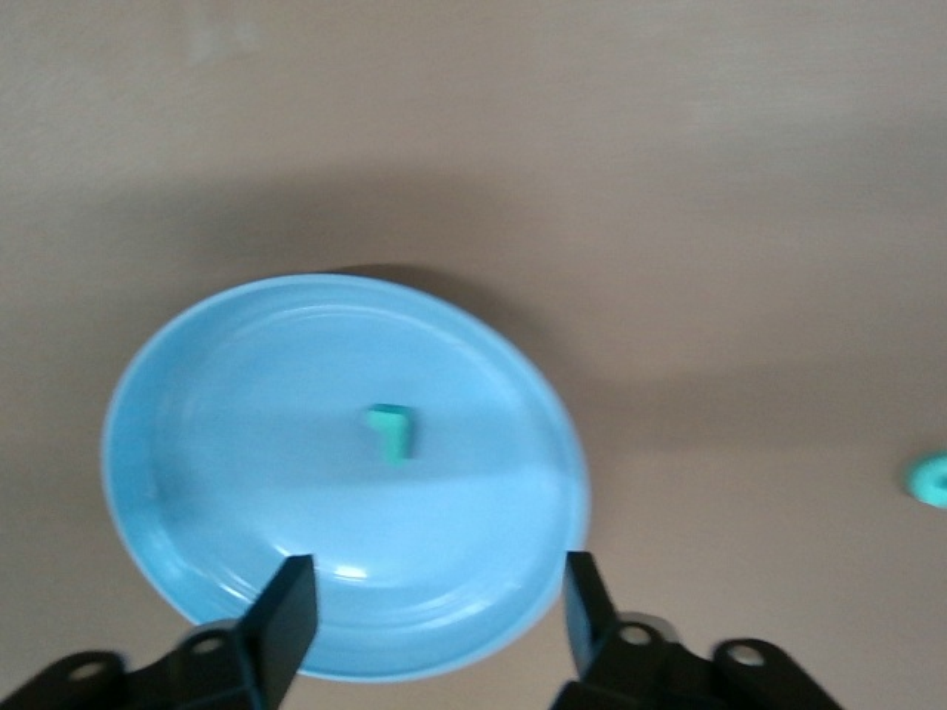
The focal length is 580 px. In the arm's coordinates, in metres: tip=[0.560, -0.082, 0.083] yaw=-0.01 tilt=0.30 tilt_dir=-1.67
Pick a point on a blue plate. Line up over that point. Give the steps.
Blue plate: pixel (247, 459)
Going straight down, the gripper lands at: (458, 431)
Error right in the picture: about -0.093 m
Error up in the picture: about -0.014 m
Picture right, in the arm's axes = (cos(yaw), sin(yaw)) = (cos(-0.01), sin(-0.01)) = (1.000, -0.010)
Picture up, in the arm's axes = (-sin(yaw), cos(yaw)) = (0.010, 1.000)
Move = error right * picture right + error up * picture up = -0.093 * (1.000, -0.010) + (-0.014) * (0.010, 1.000) = (-0.093, -0.013) m
New position = tip + move = (0.560, -0.082) + (-0.093, -0.013) = (0.467, -0.095) m
Length of the move = sqrt((-0.093)^2 + (-0.013)^2) = 0.094 m
Already lined up (within 0.02 m)? 0.094 >= 0.02, so no
